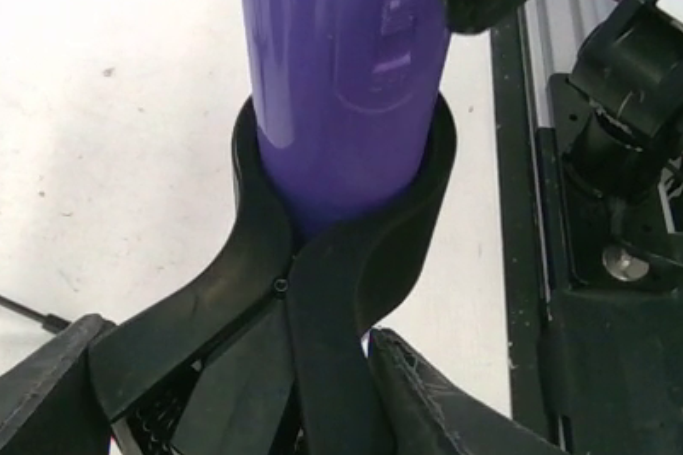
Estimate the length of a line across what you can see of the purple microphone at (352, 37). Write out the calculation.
Actual size ≈ 3.1 cm
Endpoints: (247, 37), (448, 37)
Apparent size = 448 − 247 = 201 px
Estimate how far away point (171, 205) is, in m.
0.544
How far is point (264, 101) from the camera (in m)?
0.126
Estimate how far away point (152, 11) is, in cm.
66.0
